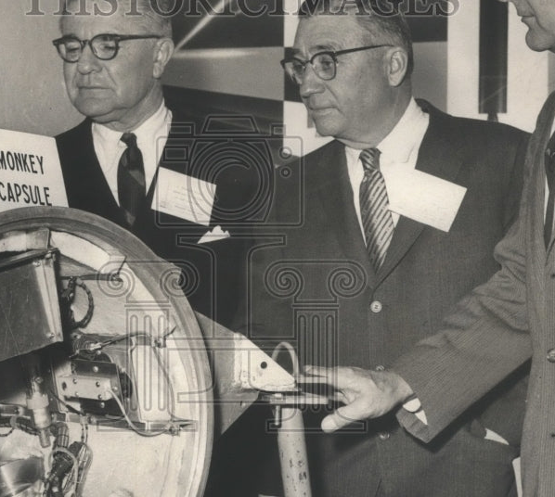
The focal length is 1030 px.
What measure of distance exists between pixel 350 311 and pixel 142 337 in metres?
0.43

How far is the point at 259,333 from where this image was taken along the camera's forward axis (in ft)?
6.95

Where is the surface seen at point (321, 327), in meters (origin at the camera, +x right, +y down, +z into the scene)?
(0.09, 0.16, 2.11)

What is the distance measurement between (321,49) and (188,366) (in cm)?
70

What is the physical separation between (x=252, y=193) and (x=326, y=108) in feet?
0.76

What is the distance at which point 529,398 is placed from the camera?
2051 mm

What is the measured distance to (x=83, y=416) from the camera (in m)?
2.01

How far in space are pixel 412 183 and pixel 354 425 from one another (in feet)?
1.66

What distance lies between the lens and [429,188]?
6.90 feet

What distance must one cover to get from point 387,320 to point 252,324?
274mm

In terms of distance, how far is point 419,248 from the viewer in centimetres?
210

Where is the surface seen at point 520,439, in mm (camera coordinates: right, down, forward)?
(487, 385, 2107)

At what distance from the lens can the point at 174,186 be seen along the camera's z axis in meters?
2.16

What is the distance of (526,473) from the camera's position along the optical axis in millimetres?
2029

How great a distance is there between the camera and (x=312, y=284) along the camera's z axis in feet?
6.96

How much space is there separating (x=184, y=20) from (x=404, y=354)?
820 millimetres

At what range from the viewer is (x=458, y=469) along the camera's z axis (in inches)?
82.9

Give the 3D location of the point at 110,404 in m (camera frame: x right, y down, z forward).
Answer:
(-0.32, 0.30, 1.98)
